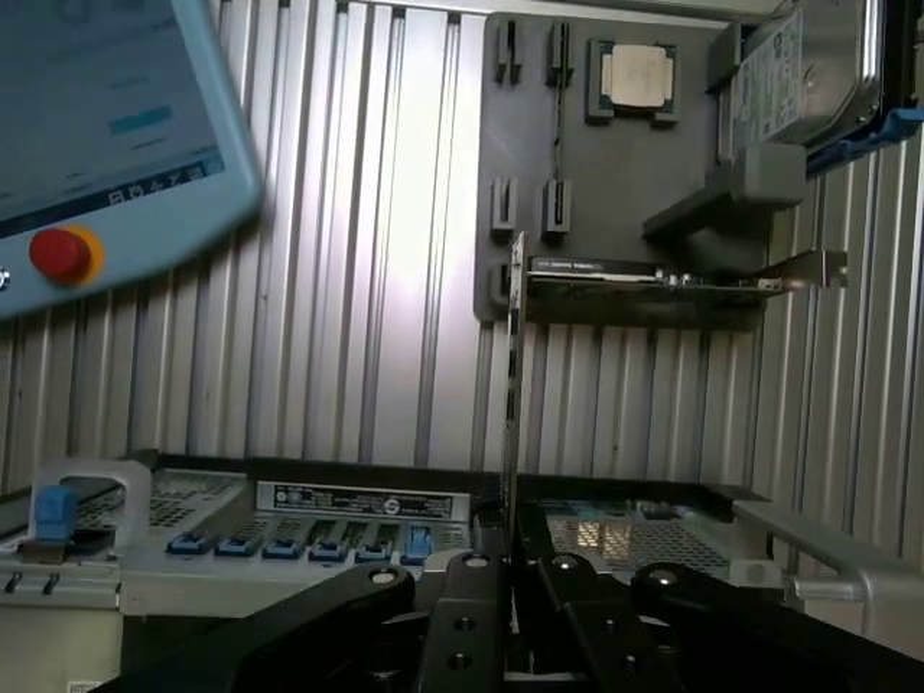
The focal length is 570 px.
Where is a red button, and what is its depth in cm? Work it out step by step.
Location: (59, 253)
Endpoints: (59, 228), (59, 282)
Size in pixels = 282 - 228 = 54 px
Real size: about 3.2 cm
Distance = focal length * real size / size in pixels = 570 * 3.2 / 54 = 33.8 cm
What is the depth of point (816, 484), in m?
0.410
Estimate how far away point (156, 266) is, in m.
0.353
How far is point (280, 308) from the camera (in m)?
0.391
